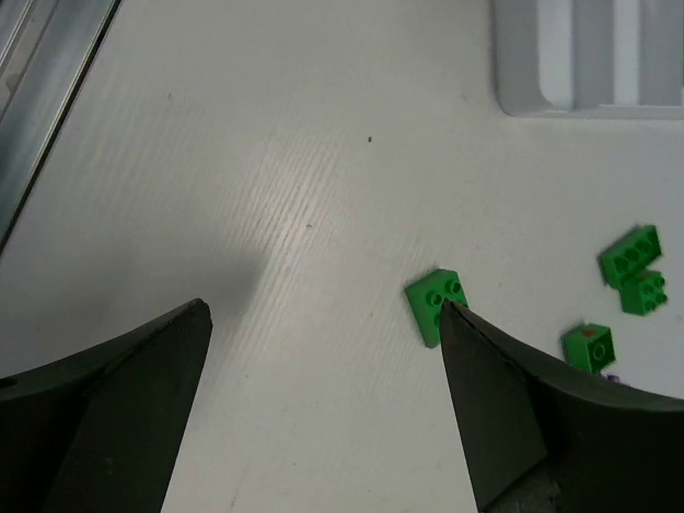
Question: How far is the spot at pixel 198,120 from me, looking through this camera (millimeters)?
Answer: 230 millimeters

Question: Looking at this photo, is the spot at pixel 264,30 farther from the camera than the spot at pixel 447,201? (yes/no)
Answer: no

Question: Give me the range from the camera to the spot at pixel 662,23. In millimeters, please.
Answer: 348 millimeters

